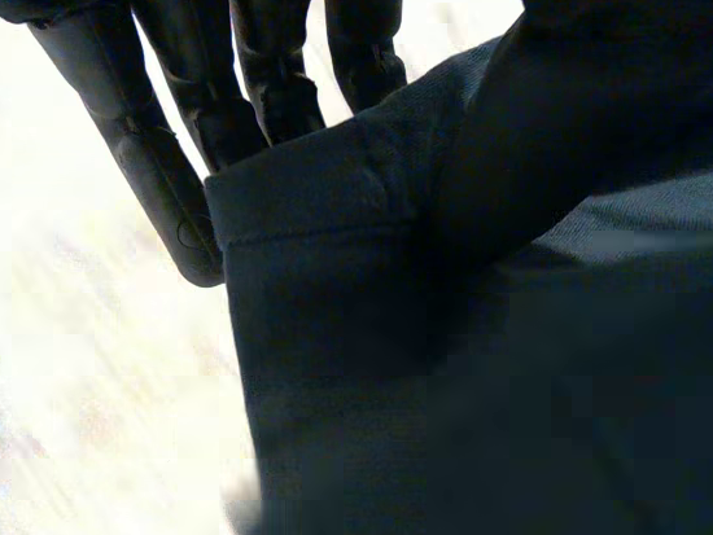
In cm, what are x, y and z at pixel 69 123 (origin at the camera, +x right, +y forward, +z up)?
(-29.3, 51.1, 14.7)

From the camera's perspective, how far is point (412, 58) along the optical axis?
1.931 ft

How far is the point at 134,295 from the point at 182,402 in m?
0.119

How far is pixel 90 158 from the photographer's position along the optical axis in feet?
1.678

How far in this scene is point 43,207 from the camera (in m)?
0.503

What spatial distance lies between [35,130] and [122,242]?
143 millimetres

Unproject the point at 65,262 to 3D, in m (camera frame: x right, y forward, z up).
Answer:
(-0.294, 0.504, 0.005)

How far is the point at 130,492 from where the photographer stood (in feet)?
1.642

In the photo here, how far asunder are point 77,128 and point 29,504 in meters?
0.380

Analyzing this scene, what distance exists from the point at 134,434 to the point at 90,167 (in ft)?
0.903

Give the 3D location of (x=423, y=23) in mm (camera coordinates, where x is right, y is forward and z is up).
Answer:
(78, 598, 285)

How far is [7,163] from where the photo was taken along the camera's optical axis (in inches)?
19.64

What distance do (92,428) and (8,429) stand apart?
8.0cm

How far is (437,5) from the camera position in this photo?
598mm

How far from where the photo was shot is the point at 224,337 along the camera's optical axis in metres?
0.527

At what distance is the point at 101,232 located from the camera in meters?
0.508

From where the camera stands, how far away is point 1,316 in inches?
19.39

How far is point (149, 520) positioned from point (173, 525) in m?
0.024
